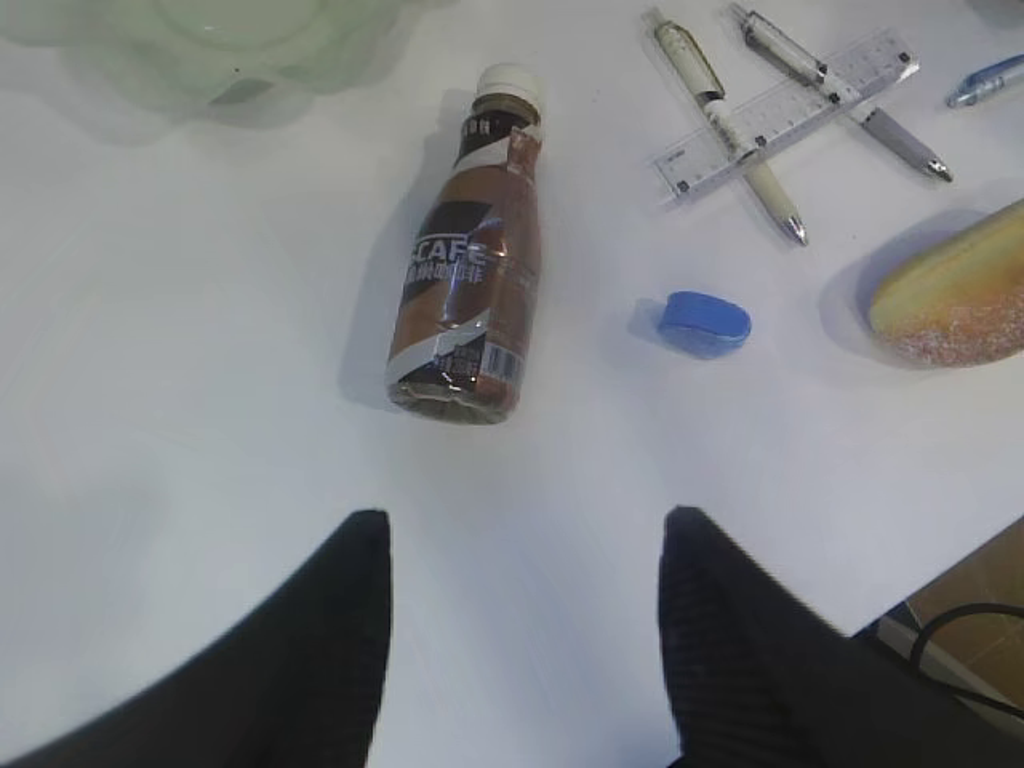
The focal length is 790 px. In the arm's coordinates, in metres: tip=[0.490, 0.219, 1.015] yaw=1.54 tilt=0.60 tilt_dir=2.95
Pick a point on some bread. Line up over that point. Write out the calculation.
Bread: pixel (948, 308)
Where the gripper would land: (458, 545)
Error right in the image ≈ 0.215 m
Error up in the image ≈ 0.108 m
Image right, in the arm's axes = (cos(yaw), sin(yaw)) = (cos(1.54), sin(1.54)) = (0.031, 1.000)
Image up, in the arm's axes = (-sin(yaw), cos(yaw)) = (-1.000, 0.031)
Move = error right × image right + error up × image up = 0.215 × (0.031, 1.000) + 0.108 × (-1.000, 0.031) = (-0.101, 0.218) m
Target = tip + move = (0.490, 0.219) + (-0.101, 0.218) = (0.389, 0.437) m
Length of the move = √((-0.101)² + 0.218²) = 0.240 m
Lined up already (within 0.02 m)? 0.240 ≥ 0.02, so no
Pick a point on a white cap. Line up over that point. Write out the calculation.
White cap: pixel (503, 79)
Where the gripper would land: (458, 545)
Error right in the image ≈ 0.013 m
Error up in the image ≈ 0.212 m
Image right, in the arm's axes = (cos(yaw), sin(yaw)) = (cos(1.54), sin(1.54)) = (0.031, 1.000)
Image up, in the arm's axes = (-sin(yaw), cos(yaw)) = (-1.000, 0.031)
Move = error right × image right + error up × image up = 0.013 × (0.031, 1.000) + 0.212 × (-1.000, 0.031) = (-0.212, 0.020) m
Target = tip + move = (0.490, 0.219) + (-0.212, 0.020) = (0.278, 0.239) m
Length of the move = √((-0.212)² + 0.020²) = 0.213 m
Lined up already (within 0.02 m)? 0.213 ≥ 0.02, so no
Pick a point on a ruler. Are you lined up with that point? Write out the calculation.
Ruler: pixel (788, 112)
Where the gripper would land: (458, 545)
Error right in the image ≈ 0.166 m
Error up in the image ≈ 0.223 m
Image right, in the arm's axes = (cos(yaw), sin(yaw)) = (cos(1.54), sin(1.54)) = (0.031, 1.000)
Image up, in the arm's axes = (-sin(yaw), cos(yaw)) = (-1.000, 0.031)
Move = error right × image right + error up × image up = 0.166 × (0.031, 1.000) + 0.223 × (-1.000, 0.031) = (-0.218, 0.173) m
Target = tip + move = (0.490, 0.219) + (-0.218, 0.173) = (0.272, 0.392) m
Length of the move = √((-0.218)² + 0.173²) = 0.278 m
Lined up (within 0.02 m)? 0.278 ≥ 0.02, so no
